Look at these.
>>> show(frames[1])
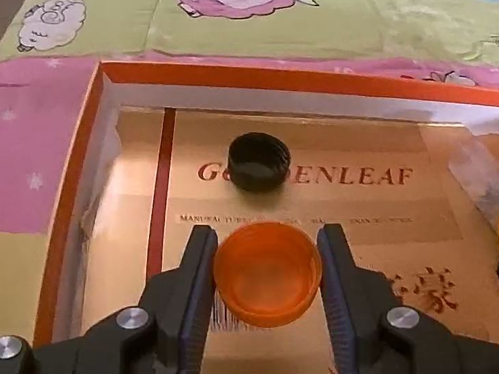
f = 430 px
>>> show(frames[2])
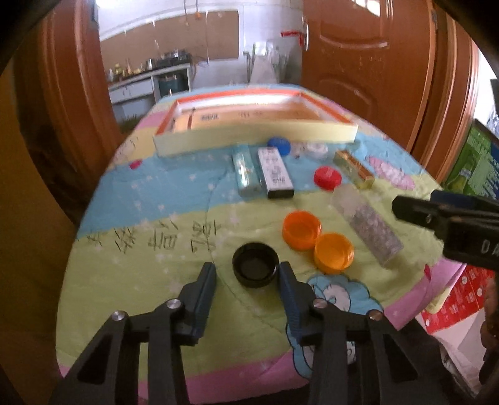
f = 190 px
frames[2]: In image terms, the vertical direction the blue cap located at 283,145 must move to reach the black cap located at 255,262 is down.
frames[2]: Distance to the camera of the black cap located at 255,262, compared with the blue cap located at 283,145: closer.
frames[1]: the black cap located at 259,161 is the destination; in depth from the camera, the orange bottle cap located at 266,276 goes farther
